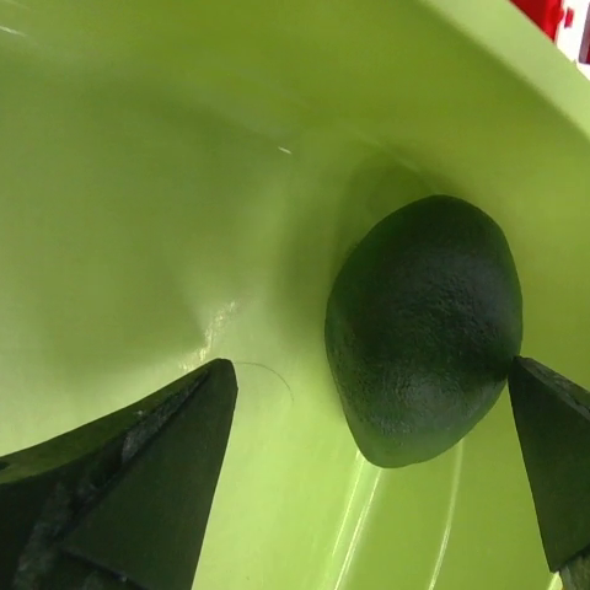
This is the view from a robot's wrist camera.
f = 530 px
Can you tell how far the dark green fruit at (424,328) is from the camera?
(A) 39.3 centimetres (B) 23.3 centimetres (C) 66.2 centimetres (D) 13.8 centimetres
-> D
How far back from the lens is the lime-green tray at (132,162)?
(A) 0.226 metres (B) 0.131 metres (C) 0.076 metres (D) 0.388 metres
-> B
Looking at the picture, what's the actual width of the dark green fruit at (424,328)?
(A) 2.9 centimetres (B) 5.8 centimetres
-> B
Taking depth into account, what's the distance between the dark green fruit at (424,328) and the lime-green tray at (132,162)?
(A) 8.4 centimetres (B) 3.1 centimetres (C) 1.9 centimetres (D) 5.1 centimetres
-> A
